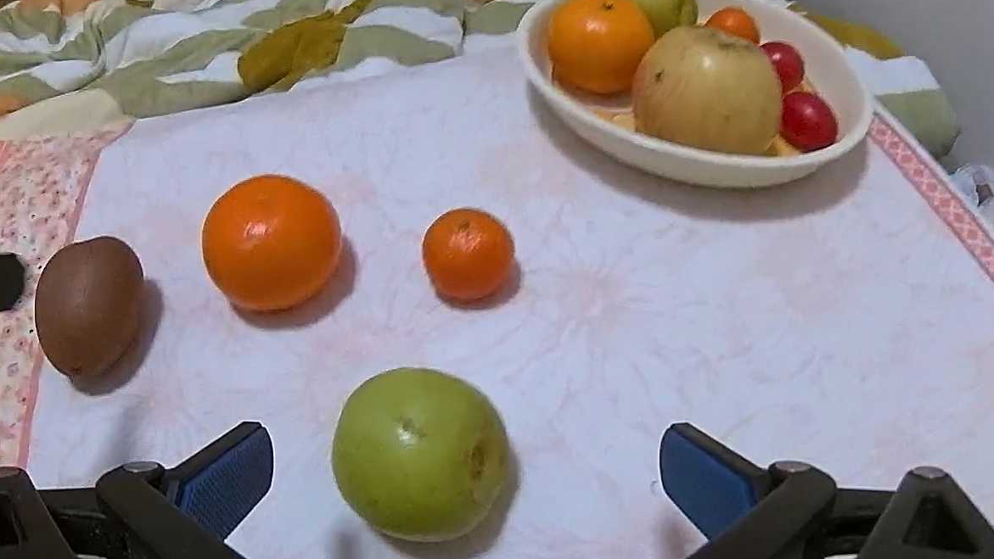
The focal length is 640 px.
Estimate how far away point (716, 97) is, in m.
0.250
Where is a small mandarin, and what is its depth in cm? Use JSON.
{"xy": [468, 254], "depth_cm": 23.8}
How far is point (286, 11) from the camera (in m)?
0.825
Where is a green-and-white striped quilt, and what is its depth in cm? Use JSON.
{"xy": [132, 13], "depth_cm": 80.7}
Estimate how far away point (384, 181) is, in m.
0.305
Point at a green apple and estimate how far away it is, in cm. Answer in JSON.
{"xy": [421, 454], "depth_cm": 16.6}
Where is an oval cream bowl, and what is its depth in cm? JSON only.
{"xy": [850, 131], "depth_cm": 27.3}
